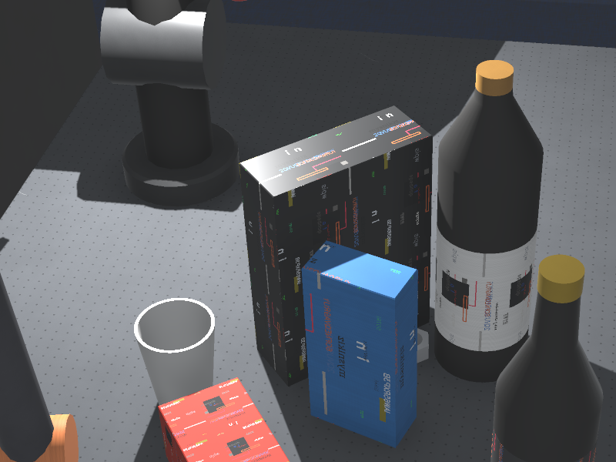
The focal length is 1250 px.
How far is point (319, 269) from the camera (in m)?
1.034
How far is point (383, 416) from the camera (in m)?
1.093
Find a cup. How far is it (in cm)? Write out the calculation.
Position in the image: (175, 334)
Opposite edges: (165, 299), (197, 391)
Size in pixels = √((197 - 165)² + (391 - 299)²) = 97 px
Physical size ≈ 8.8 cm
Distance = focal length × physical size / size in pixels = 1250 × 8.8 / 97 = 113.4 cm
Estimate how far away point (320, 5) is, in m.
3.268
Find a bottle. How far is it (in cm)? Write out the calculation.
Position in the image: (486, 229)
Opposite edges: (436, 220), (536, 222)
Size in pixels = √((536 - 436)² + (222 - 220)²) = 100 px
Physical size ≈ 8.6 cm
Distance = focal length × physical size / size in pixels = 1250 × 8.6 / 100 = 107.5 cm
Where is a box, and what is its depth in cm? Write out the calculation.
Position in the image: (361, 341)
Opposite edges: (306, 343), (416, 344)
Size in pixels = √((416 - 306)² + (344 - 343)²) = 110 px
Physical size ≈ 9.5 cm
Distance = focal length × physical size / size in pixels = 1250 × 9.5 / 110 = 108.0 cm
